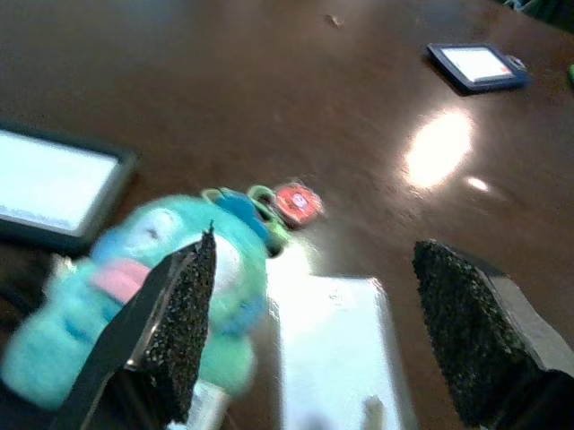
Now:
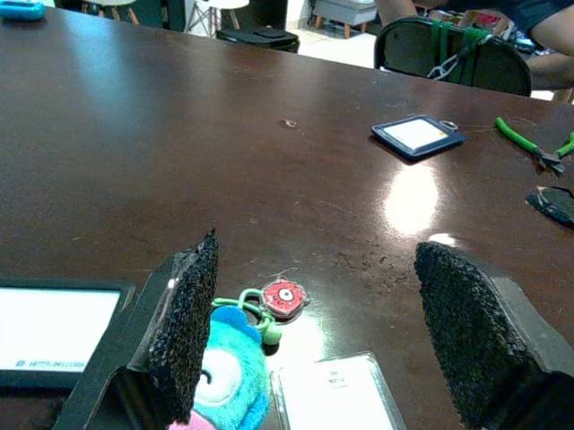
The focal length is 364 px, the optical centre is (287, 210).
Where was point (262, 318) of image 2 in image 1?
[270, 218]
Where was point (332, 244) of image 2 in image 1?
[359, 160]
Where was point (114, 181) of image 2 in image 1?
[129, 41]
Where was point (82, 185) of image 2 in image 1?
[93, 37]
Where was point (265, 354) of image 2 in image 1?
[268, 254]
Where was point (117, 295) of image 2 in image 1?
[113, 161]
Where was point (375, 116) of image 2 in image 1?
[433, 33]
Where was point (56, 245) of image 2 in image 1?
[55, 94]
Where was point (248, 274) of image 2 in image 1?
[262, 171]
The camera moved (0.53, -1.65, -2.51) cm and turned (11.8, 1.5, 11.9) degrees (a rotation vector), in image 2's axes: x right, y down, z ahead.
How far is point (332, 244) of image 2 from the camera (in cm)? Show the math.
Match in image 1: (359, 160)
Lens distortion: small
With the camera's turn undone = (359, 160) rotated by (-11.8, -1.5, -11.9) degrees = (345, 222)
Parallax in y = 222 − 244 = -22 px
Pixels from centre = 222 − 210 = 12 px
Depth = (focal length × move down − pixels from centre × move ahead) / parallax = (364 × (-1.65) − 12 × (-2.51)) / (-22) = (-600.6 − (-30.12)) / (-22) = -570.48 / (-22) = 25.9 cm
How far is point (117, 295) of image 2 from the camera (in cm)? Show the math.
Match in image 1: (113, 161)
Lens distortion: small
With the camera's turn undone = (113, 161) rotated by (-11.8, -1.5, -11.9) degrees = (102, 274)
Parallax in y = 274 − 295 = -21 px
Pixels from centre = 274 − 210 = 64 px
Depth = (focal length × move down − pixels from centre × move ahead) / parallax = (364 × (-1.65) − 64 × (-2.51)) / (-21) = (-600.6 − (-160.64)) / (-21) = -439.96 / (-21) = 21.0 cm
